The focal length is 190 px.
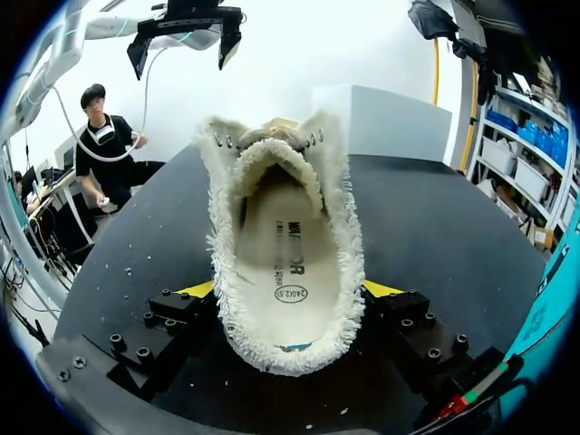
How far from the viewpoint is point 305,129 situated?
14.3 centimetres

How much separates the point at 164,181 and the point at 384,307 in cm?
34.7

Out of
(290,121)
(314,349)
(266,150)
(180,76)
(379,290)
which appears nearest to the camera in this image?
(314,349)

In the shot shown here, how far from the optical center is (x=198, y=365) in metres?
0.074

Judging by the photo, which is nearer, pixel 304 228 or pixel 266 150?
pixel 266 150

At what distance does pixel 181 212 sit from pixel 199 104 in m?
1.443

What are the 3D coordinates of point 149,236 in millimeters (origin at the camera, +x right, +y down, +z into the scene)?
(-149, 23, 161)

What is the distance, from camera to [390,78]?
112.1 cm

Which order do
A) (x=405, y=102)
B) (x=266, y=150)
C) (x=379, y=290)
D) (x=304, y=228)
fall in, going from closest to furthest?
(x=379, y=290), (x=266, y=150), (x=304, y=228), (x=405, y=102)

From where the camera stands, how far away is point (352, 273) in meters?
0.078

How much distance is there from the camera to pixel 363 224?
177mm

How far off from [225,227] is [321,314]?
0.207ft

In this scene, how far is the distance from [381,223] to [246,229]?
13.0cm

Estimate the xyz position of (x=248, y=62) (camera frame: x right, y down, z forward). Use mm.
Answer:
(-313, -1133, 1057)

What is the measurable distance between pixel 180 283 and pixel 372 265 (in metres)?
0.146

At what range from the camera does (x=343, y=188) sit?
95mm

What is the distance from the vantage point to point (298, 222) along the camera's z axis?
13.7 cm

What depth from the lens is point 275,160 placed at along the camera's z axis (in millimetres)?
122

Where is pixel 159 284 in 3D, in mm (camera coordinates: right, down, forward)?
(-103, 54, 118)

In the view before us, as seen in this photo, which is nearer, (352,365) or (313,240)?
(352,365)

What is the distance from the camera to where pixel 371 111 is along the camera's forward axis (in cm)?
30.4

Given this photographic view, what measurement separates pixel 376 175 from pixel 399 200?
7.6 cm
